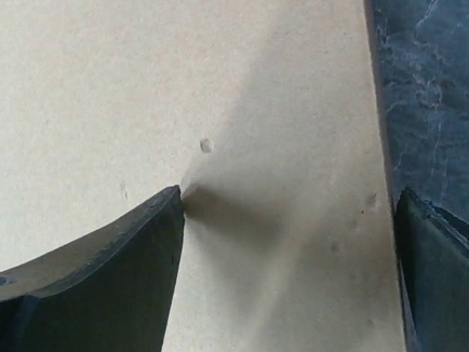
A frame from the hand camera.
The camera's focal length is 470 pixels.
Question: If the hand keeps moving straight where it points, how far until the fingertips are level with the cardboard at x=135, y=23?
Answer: 5.2 centimetres

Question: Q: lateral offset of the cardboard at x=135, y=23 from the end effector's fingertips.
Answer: left: 5.3 centimetres

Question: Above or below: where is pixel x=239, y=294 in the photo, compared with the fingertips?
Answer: below

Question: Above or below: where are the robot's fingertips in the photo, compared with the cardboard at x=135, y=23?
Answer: below

